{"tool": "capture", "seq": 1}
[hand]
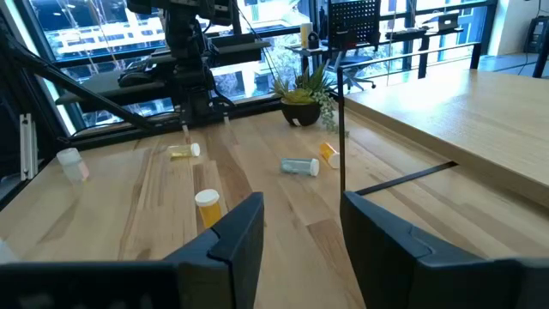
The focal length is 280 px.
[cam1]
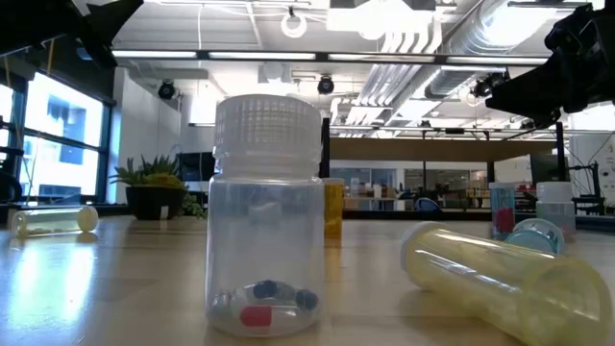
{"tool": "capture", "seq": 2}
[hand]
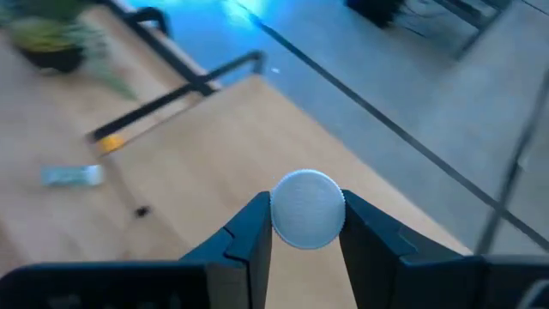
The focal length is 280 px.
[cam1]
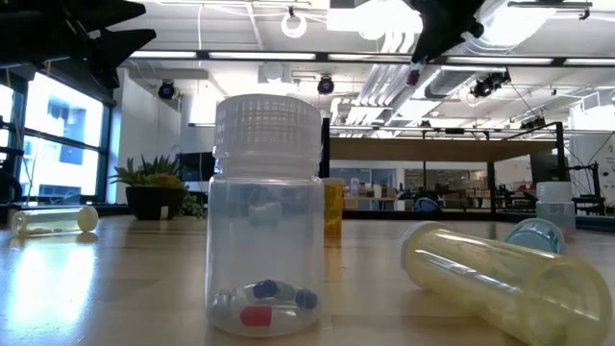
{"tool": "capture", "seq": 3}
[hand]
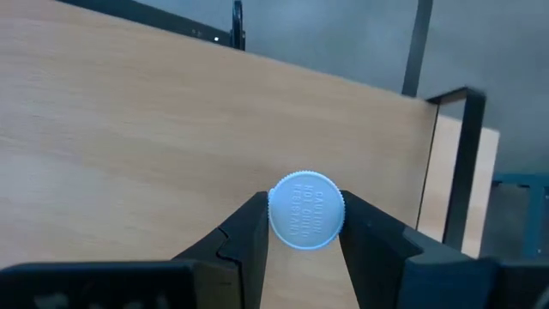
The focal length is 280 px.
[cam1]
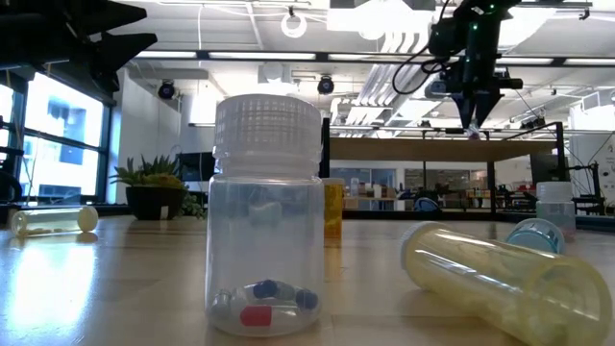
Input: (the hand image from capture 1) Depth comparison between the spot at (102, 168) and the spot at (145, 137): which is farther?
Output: The spot at (145, 137), I'd say.
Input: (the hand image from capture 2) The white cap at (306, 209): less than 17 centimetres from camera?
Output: yes
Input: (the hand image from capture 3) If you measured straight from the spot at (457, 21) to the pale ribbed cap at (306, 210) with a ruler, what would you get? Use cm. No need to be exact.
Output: Roughly 161 centimetres.
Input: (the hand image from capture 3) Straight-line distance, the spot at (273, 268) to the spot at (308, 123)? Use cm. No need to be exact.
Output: About 8 centimetres.
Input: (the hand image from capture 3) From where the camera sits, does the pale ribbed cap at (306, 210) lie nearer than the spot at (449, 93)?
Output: yes
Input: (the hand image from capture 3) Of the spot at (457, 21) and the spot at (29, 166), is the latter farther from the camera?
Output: no
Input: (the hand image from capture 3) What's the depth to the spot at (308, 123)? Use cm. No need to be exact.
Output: Roughly 16 centimetres.
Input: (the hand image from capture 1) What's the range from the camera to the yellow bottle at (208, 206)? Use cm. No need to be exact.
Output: That's 31 centimetres.
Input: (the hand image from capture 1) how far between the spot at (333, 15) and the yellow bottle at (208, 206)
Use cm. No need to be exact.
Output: Estimated: 234 centimetres.
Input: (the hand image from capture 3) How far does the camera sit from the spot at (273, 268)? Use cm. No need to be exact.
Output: It's 16 centimetres away.
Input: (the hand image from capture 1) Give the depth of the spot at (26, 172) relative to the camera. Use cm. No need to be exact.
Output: Estimated at 56 centimetres.
